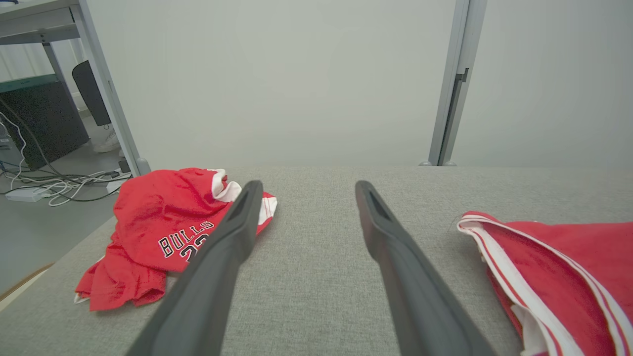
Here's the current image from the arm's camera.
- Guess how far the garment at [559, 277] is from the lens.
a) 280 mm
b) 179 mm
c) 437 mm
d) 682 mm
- b
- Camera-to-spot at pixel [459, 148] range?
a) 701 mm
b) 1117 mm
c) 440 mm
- a
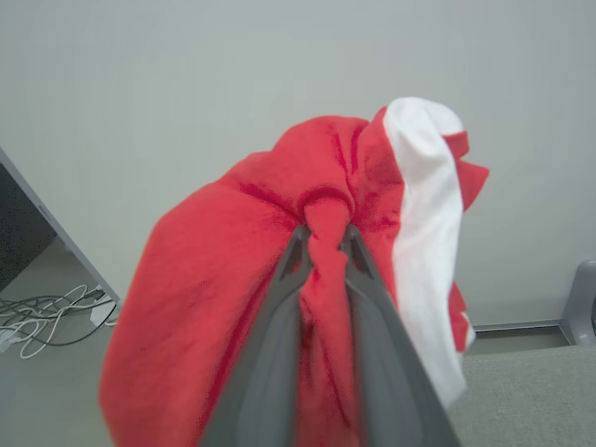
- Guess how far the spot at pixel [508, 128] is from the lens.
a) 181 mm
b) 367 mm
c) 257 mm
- b
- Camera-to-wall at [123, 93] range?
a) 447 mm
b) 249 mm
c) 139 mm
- a
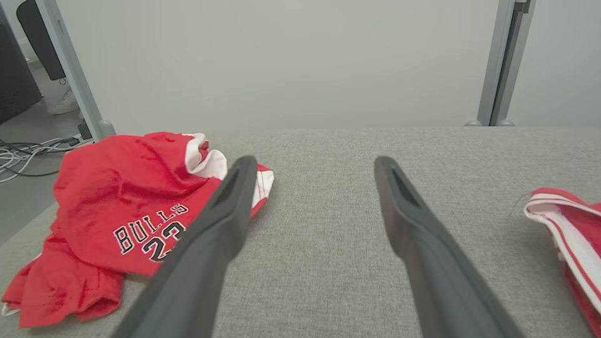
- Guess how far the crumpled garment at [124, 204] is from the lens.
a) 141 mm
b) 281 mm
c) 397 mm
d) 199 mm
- b
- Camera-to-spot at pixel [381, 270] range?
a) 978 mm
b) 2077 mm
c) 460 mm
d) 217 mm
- d
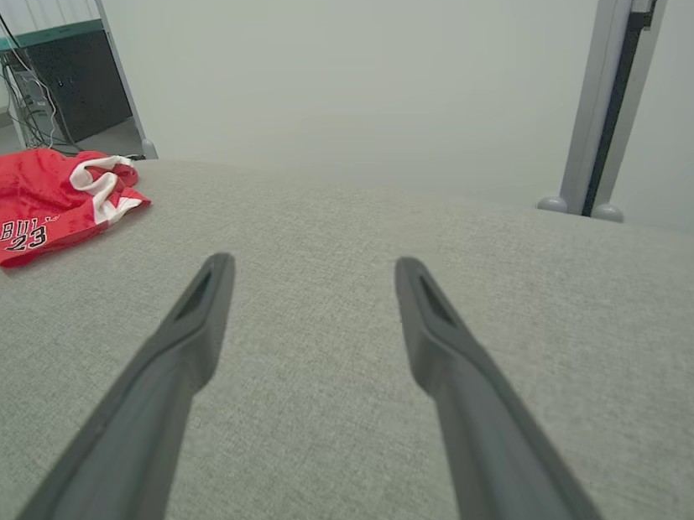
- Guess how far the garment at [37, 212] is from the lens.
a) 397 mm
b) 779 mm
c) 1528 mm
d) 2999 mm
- a
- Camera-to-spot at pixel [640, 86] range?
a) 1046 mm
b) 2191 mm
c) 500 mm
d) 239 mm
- c
